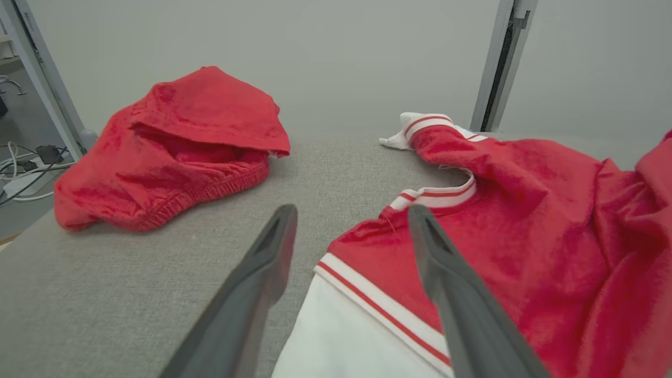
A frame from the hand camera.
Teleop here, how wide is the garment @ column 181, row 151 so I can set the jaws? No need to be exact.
9cm
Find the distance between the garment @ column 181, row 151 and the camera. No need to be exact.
25cm
